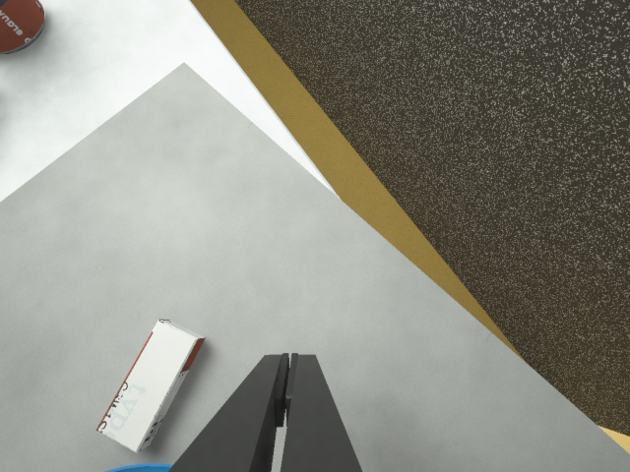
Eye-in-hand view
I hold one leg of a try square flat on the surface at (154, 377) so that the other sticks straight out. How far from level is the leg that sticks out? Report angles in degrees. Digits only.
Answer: 90
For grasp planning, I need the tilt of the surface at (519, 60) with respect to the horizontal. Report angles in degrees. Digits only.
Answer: 90
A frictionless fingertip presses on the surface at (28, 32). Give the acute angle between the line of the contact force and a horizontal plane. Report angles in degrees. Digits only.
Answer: 0
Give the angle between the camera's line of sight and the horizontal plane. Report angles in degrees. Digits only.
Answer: 74
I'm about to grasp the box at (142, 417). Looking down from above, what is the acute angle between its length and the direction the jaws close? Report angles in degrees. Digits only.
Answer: 65
